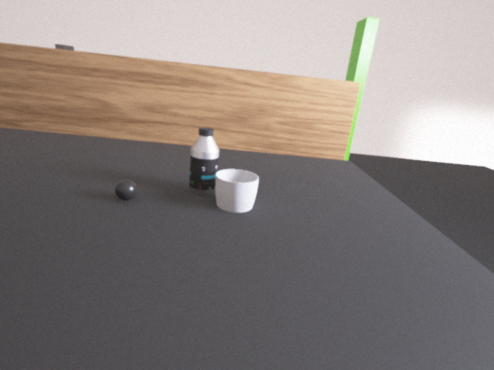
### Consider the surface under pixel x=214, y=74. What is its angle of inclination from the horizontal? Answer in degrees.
90

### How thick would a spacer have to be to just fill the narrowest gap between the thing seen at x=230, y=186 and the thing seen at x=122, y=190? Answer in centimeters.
14.9

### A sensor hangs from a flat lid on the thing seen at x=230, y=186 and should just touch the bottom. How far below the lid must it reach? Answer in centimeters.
5.6

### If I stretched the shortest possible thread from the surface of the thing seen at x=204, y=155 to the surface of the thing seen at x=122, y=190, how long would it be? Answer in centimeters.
10.9

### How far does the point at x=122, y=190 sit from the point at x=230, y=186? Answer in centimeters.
20.0

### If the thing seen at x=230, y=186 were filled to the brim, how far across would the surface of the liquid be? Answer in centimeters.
8.1

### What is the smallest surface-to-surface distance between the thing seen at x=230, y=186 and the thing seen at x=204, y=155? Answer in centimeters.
2.0

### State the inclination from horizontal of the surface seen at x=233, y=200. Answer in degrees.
84

